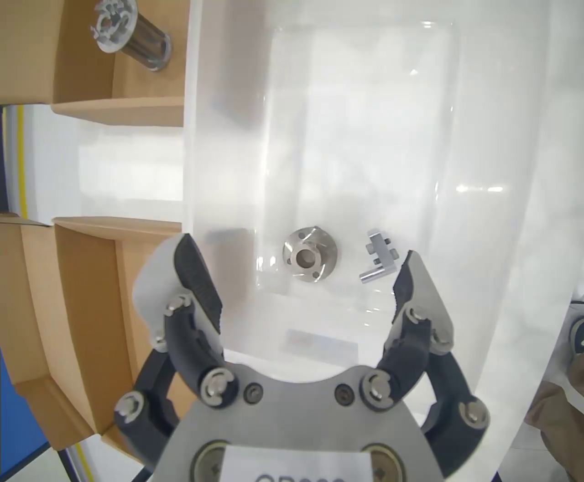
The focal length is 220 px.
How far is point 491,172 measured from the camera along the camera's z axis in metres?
0.174

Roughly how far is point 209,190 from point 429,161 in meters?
0.186

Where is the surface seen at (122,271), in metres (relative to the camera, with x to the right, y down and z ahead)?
(-0.240, 0.041, 0.299)

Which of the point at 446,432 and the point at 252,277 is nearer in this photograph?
the point at 446,432

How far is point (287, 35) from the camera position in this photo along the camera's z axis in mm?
196

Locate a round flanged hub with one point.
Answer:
(310, 260)

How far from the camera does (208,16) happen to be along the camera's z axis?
0.133 m

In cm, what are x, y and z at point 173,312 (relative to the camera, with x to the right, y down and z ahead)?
(-4.4, 2.6, 8.0)

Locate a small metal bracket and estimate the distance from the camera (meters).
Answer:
(381, 260), 0.192 meters

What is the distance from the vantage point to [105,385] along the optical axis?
29.6 cm

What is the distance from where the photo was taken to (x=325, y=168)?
20.9 cm

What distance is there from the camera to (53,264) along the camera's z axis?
241 millimetres

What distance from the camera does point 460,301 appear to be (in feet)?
0.645

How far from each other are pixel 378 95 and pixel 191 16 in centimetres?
15.3

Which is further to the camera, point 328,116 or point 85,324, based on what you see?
point 85,324

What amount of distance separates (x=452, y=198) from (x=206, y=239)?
8.25 inches

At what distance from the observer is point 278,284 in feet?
0.780

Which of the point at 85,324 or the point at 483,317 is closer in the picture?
the point at 483,317

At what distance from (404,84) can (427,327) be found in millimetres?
201
